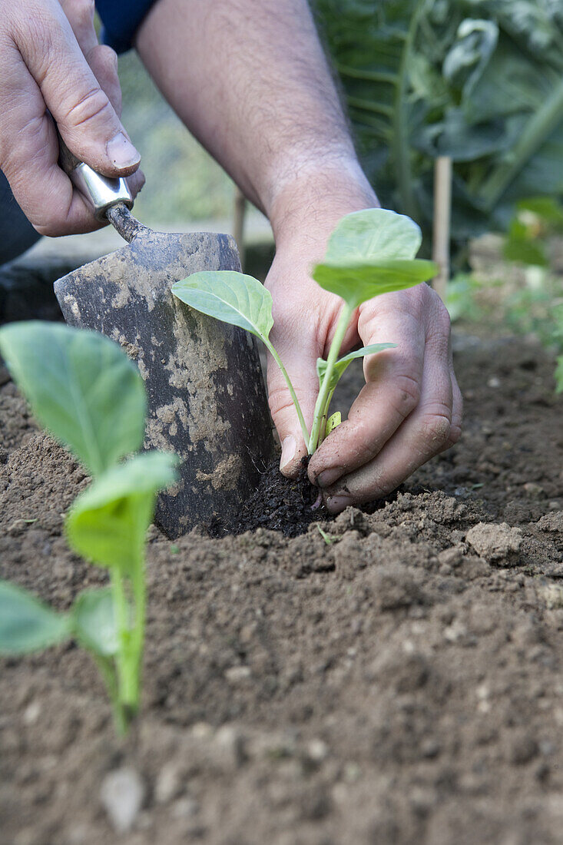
Straight-line distance, the seedling at (342, 272) to the small stone in soil at (122, 797): 218mm.
The seedling at (342, 272) has a depth from the camera of 405mm.
The range from the camera to the point at (309, 385) is 489mm.
